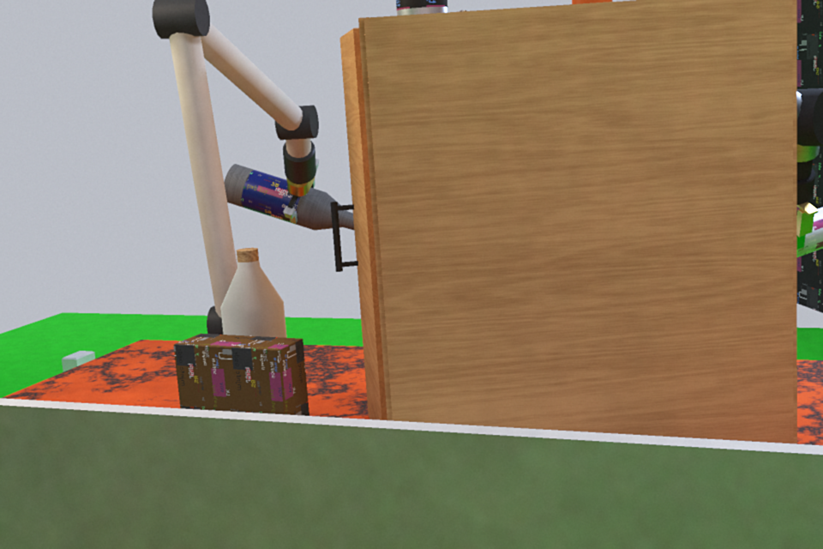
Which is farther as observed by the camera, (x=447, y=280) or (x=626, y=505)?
(x=447, y=280)

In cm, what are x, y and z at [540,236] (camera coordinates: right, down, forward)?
(15.0, -4.4, 123.4)

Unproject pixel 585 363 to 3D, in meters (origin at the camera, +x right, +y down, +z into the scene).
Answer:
(0.207, 0.105, 1.263)

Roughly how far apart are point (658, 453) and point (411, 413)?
1.536 feet

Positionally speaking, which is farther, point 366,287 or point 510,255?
point 366,287

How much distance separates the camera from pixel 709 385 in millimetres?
1274

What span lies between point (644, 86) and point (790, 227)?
0.796 feet

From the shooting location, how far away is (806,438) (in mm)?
1487

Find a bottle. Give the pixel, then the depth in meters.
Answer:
(279, 197), 1.998 meters

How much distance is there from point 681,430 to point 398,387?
34.6 centimetres

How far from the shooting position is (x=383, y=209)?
1220 millimetres

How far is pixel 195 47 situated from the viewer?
1472 millimetres

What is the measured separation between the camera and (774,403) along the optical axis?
1.28 m

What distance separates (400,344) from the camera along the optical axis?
1249 mm

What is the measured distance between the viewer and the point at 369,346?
156.3 cm

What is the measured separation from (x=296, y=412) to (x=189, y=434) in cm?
35.4

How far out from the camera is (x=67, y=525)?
107.3 centimetres

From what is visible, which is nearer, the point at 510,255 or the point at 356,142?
the point at 510,255
